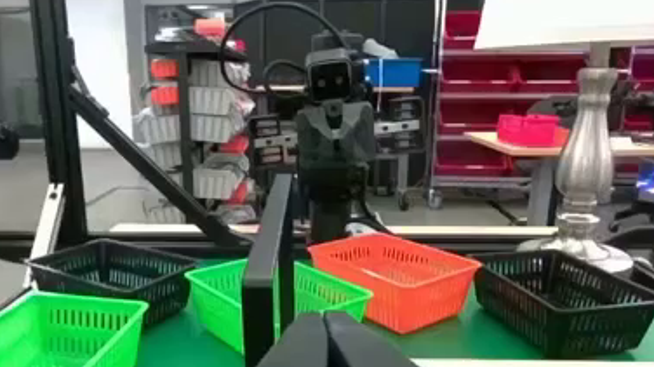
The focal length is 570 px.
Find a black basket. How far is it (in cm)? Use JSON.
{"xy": [578, 310], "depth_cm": 46.4}
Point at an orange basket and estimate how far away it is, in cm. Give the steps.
Pixel: (414, 261)
Opposite edges: (314, 259), (462, 304)
Size in the image = sqrt((462 - 314)^2 + (304 - 259)^2) = 155 px
Physical size: about 15.6 cm
Depth = focal length * physical size / size in the image = 570 * 15.6 / 155 = 57.4 cm
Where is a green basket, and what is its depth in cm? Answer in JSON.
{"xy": [51, 352], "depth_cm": 49.6}
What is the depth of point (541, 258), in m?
0.609
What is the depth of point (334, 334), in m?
0.092
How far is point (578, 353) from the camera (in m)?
0.486
